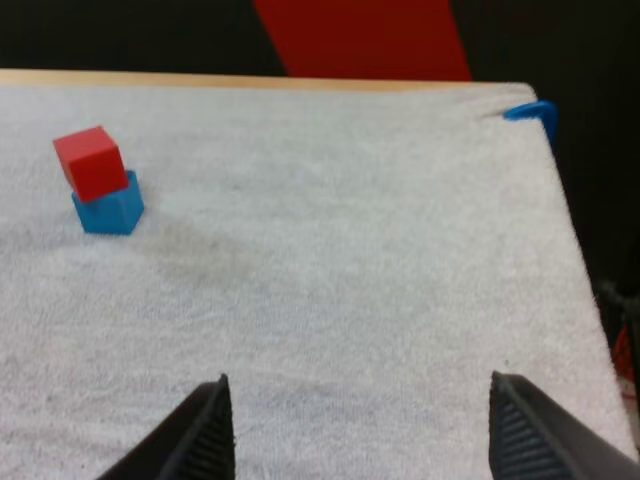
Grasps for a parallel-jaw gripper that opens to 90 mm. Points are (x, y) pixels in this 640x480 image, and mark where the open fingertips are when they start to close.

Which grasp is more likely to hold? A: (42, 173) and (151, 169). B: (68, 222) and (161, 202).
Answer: A

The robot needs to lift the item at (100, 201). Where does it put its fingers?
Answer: [[51, 185], [137, 165]]

